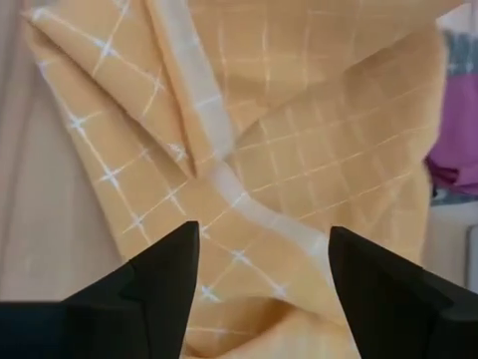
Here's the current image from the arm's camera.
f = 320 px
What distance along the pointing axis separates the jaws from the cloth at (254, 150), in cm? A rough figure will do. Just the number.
15

